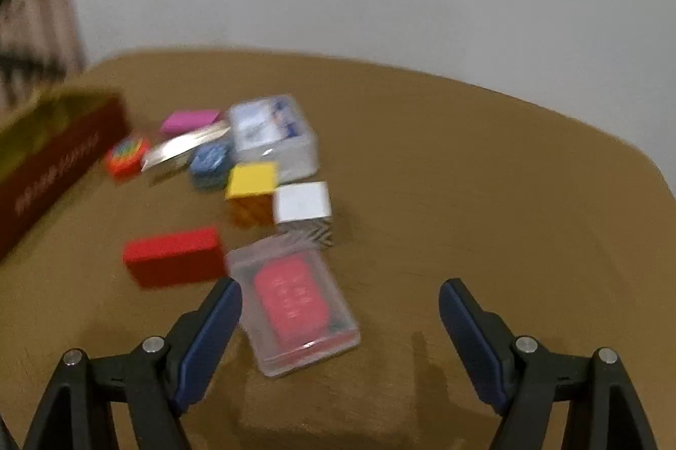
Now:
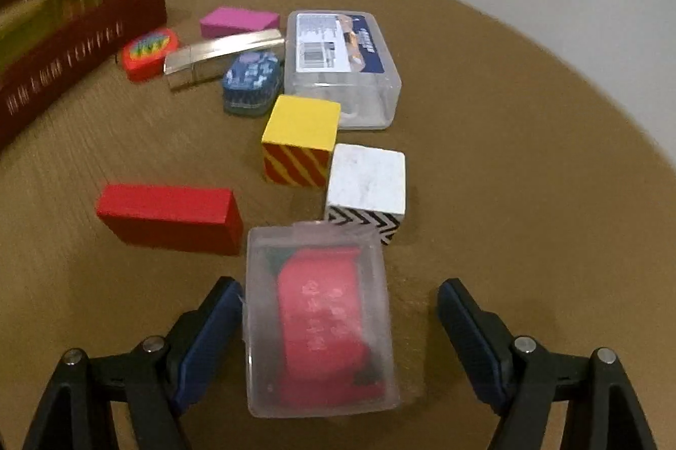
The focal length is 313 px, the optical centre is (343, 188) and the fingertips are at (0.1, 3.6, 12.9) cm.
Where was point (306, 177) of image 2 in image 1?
[264, 215]
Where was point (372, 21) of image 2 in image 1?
[290, 100]
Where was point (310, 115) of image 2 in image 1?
[257, 174]
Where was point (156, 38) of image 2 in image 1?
[129, 144]
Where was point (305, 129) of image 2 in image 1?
[256, 182]
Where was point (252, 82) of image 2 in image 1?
[212, 164]
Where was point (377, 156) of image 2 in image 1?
[307, 187]
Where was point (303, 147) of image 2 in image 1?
[256, 194]
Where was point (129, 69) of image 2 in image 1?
[113, 171]
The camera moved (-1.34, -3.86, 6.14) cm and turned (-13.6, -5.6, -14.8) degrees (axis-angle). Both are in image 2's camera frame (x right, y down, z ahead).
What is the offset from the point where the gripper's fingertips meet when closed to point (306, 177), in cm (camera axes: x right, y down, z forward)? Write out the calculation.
Same point in image 1: (264, 215)
Lens distortion: small
Without the rotation = (264, 215) rotated by (13.6, 5.6, 14.8) degrees = (300, 124)
Shift in y = 124 - 177 = -53 px
Pixels from centre = 124 - 188 = -64 px
Depth = (focal length * move down - pixels from centre * move ahead) / shift = (313 * (-3.86) - (-64) * 6.14) / (-53) = (-1208.18 - (-392.96)) / (-53) = -815.22 / (-53) = 15.4 cm
Right of the camera = (x - centre x) * depth / focal length = (306 - 343) * 15.4 / 313 = -1.8 cm
Down from the camera = (y - centre y) * depth / focal length = (177 - 188) * 15.4 / 313 = -0.5 cm
Offset = (right, down, depth) - fingertips = (-1.8, -0.5, 15.4) - (0.1, 3.6, 12.9) = (-1.9, -4.1, 2.5) cm
Between the fingers? no
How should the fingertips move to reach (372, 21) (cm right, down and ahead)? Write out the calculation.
Same point in image 1: (290, 100)
Lens distortion: too large to triangulate
Depth by eye ~ 21.7 cm
Right of the camera ~ 2.2 cm
Down from the camera ~ -12.9 cm
Offset = (right, down, depth) - fingertips = (2.2, -12.9, 21.7) - (0.1, 3.6, 12.9) = (2.1, -16.5, 8.8) cm
Between the fingers? no
